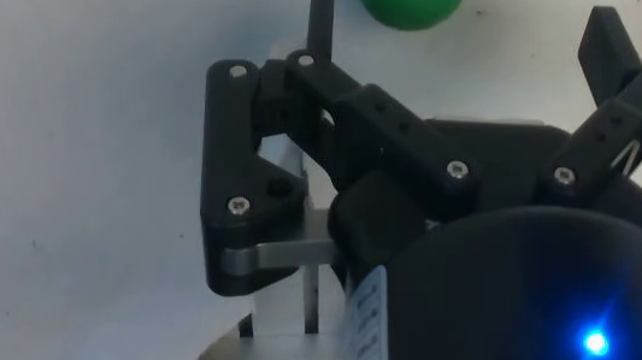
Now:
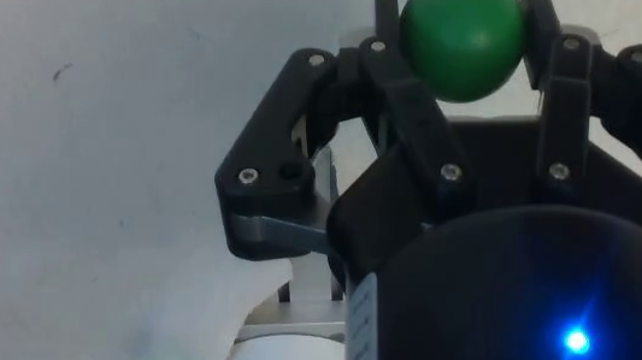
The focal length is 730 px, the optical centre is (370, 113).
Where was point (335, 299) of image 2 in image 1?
[309, 331]
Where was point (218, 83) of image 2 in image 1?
[147, 63]
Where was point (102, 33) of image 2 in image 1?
out of view
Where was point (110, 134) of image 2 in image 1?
[6, 132]
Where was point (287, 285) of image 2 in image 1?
[249, 318]
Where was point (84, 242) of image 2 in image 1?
out of view
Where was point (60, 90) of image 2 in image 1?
out of view
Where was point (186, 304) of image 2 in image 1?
[123, 342]
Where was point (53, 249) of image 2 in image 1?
out of view
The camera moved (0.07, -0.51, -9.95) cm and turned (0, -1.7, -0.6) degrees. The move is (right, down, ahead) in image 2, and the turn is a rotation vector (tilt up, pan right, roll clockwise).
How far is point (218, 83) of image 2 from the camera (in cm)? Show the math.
Match in image 1: (147, 63)
Lens distortion: small
Corrected for the turn = (147, 63) rotated by (0, 1.7, 0.6) degrees = (171, 61)
Parallax in x = 171 − 218 = -47 px
Pixels from centre = 171 − 370 = -199 px
Depth = (focal length × move right − pixels from centre × move ahead) ÷ parallax = (730 × 0.07 − (-199) × (-9.95)) ÷ (-47) = (51.1 − 1980.05) ÷ (-47) = -1928.95 ÷ (-47) = 41.0 cm
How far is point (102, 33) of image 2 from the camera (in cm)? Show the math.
Match in image 1: out of view, so can't triangulate
Depth by eye ≈ 39.1 cm
